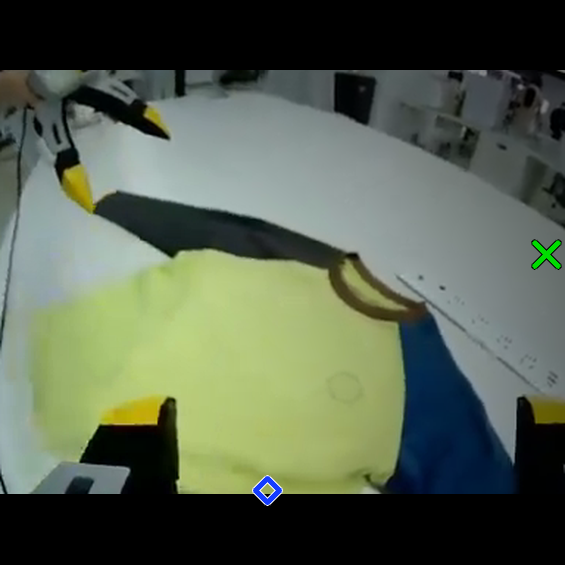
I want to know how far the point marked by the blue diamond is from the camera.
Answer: 0.202m
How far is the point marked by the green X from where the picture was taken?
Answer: 0.471m
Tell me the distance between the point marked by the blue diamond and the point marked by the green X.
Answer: 0.654m
